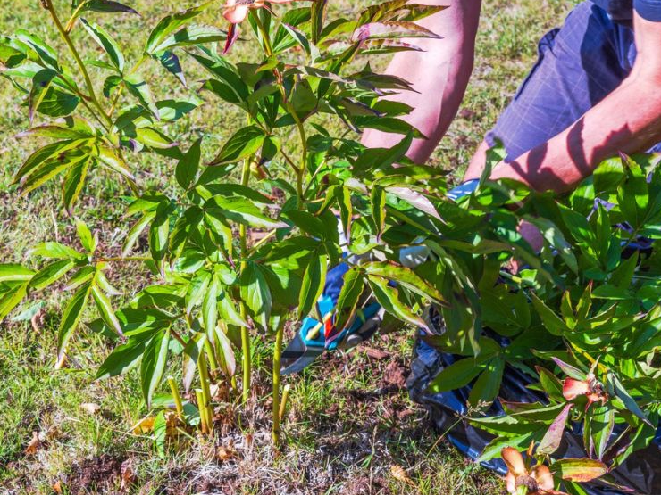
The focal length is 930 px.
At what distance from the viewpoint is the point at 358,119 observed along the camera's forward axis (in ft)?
5.13

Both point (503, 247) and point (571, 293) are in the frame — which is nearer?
point (503, 247)

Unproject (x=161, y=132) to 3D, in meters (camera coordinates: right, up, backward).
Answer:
(-0.30, 0.20, -1.66)

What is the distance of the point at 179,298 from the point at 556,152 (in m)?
0.87

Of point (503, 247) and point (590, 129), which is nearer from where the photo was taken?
point (503, 247)

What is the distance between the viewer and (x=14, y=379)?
2.44 metres

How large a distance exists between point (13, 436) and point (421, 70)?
4.46 feet

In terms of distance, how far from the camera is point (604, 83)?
2678mm

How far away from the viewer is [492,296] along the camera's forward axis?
6.15 ft

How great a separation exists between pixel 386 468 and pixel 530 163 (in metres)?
0.81

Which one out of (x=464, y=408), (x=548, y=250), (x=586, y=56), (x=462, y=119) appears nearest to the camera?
(x=548, y=250)

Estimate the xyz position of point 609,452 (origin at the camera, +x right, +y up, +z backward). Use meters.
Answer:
(0.55, -0.40, -1.83)

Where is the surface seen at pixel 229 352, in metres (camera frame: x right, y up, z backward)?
(-0.18, -0.19, -1.68)

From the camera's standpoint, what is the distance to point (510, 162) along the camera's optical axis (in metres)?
2.06

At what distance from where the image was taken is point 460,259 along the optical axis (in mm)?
1741

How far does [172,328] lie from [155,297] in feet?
0.73

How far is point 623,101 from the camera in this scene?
1937 mm

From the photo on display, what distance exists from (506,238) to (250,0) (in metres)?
0.68

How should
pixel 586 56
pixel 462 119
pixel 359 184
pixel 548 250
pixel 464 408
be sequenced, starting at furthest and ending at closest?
pixel 462 119
pixel 586 56
pixel 464 408
pixel 548 250
pixel 359 184

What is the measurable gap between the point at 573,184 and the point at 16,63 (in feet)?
3.78

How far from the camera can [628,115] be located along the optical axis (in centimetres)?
193

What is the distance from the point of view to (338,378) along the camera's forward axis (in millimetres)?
2444
